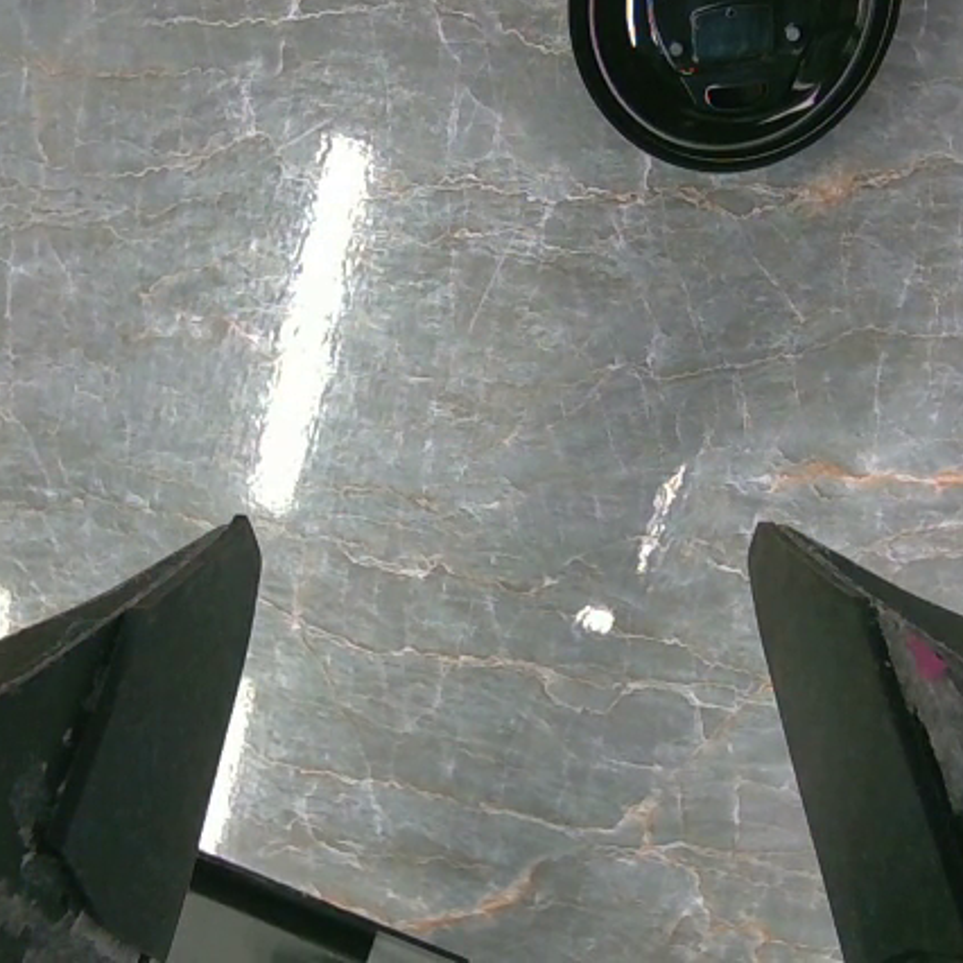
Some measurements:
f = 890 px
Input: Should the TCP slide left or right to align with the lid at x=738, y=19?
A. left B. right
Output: B.
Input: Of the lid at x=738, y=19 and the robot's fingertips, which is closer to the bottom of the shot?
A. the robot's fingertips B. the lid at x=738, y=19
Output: A.
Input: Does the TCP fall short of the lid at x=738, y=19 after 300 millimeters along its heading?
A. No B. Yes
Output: A.
